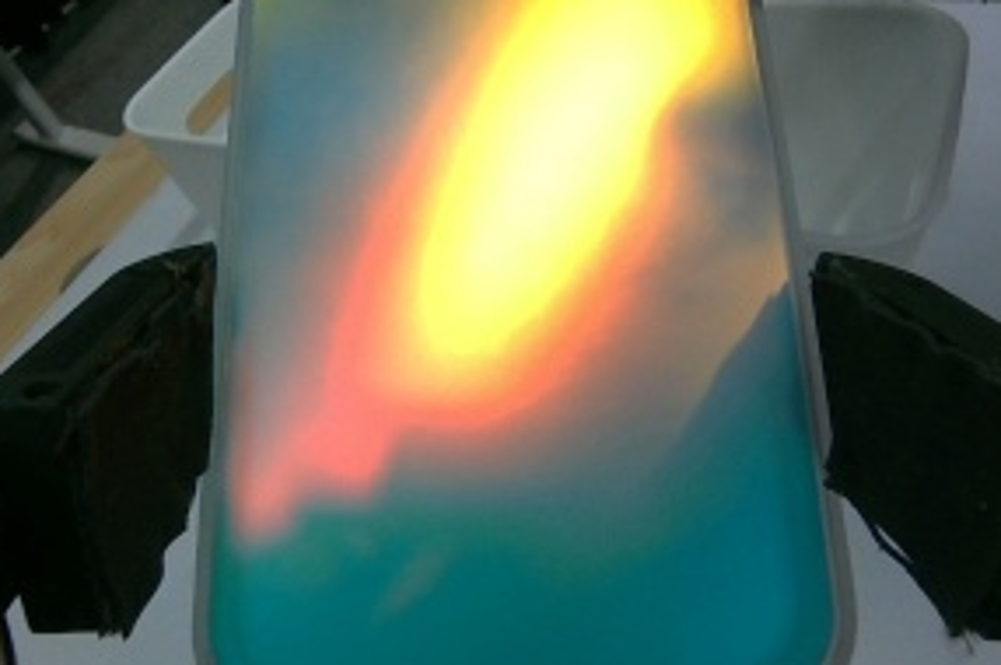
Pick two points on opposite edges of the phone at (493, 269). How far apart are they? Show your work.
Physical span ~ 6.6 cm
Edges: (222, 269), (789, 269)
Apparent span = 789 - 222 = 567 px
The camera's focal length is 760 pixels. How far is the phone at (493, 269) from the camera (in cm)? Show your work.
Depth = focal length * physical span / apparent span = 760 * 6.6 / 567 = 8.8 cm
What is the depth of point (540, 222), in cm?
9.1
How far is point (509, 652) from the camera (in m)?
0.082
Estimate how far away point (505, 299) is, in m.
0.089
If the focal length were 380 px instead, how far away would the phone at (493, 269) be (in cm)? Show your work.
Depth = focal length * physical span / apparent span = 380 * 6.6 / 567 = 4.4 cm
